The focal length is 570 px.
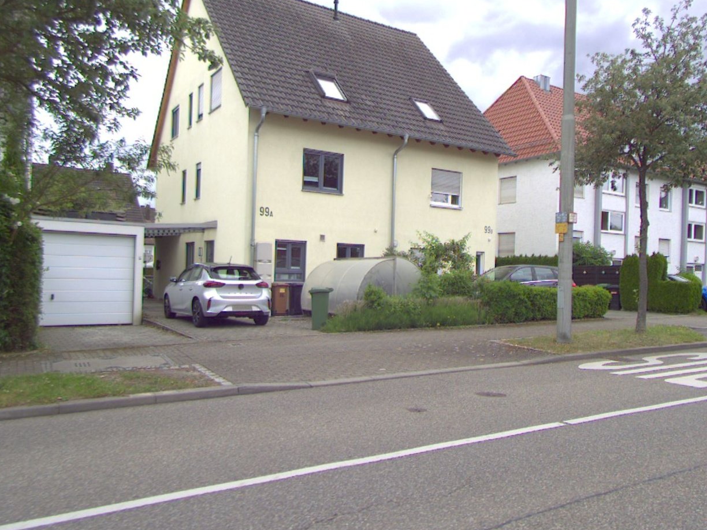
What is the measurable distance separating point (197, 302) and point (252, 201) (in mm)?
4627

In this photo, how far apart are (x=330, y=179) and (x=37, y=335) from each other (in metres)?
13.7

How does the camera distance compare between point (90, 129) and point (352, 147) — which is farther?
point (352, 147)

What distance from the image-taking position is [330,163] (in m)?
21.8

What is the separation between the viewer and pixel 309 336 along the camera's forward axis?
10.5 m

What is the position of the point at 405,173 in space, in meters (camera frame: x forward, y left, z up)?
(19.30, -1.76, 2.98)

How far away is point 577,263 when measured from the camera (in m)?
23.4

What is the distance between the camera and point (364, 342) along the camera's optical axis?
10246mm

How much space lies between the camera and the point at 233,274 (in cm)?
1281

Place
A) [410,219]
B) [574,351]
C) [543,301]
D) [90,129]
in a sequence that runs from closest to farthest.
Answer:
[90,129], [574,351], [543,301], [410,219]

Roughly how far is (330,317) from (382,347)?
278cm

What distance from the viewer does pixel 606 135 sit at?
468 inches

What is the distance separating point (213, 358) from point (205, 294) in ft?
14.4

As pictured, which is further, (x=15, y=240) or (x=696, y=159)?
(x=696, y=159)

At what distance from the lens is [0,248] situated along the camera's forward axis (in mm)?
8878

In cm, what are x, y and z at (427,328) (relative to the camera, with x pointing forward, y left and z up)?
(1216, -158, -130)

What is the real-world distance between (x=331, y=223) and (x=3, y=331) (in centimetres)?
1039

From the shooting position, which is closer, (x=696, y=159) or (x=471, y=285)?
(x=696, y=159)

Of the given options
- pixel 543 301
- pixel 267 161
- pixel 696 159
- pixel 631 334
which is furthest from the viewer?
pixel 267 161

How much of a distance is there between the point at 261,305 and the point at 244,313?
1.77 m

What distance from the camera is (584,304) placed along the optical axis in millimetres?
16618

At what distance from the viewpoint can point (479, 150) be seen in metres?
21.1

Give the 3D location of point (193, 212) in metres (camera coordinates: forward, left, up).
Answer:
(20.33, 5.75, 1.83)
